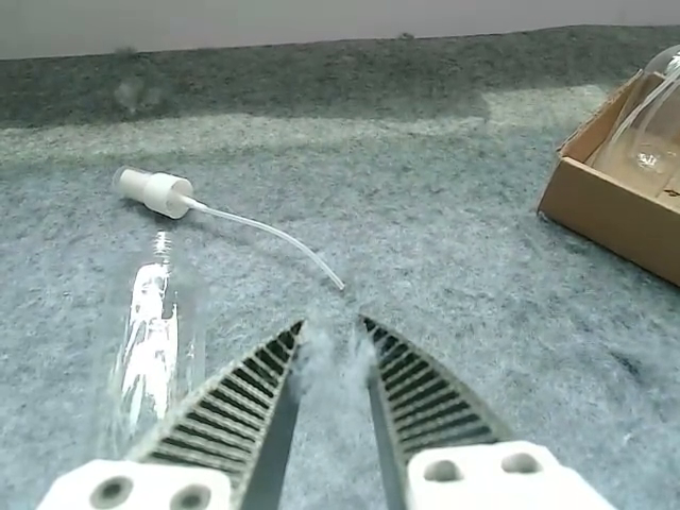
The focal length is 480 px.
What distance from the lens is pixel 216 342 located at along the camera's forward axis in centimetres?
22.2

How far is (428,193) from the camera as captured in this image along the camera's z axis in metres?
0.302

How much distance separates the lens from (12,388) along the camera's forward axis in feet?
0.659

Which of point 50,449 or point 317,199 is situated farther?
point 317,199

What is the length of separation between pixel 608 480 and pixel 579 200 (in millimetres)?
147

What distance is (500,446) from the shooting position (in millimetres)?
80

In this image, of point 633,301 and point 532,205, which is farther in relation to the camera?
point 532,205

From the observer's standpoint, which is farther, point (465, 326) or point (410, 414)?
point (465, 326)

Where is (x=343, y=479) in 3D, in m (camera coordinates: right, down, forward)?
(0.002, 0.087, 0.185)

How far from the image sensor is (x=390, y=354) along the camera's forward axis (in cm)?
11.3

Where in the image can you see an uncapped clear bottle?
[150,340]

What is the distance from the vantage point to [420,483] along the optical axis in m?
0.073

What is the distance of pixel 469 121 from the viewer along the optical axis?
361 millimetres

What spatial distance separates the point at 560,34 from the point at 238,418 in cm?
50.9

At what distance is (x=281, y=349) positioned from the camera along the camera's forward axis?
4.73 inches

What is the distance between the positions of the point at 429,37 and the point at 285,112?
0.616 feet

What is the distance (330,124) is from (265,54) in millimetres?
115

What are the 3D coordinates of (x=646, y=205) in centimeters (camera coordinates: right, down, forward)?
(15.7, -2.5, 24.7)
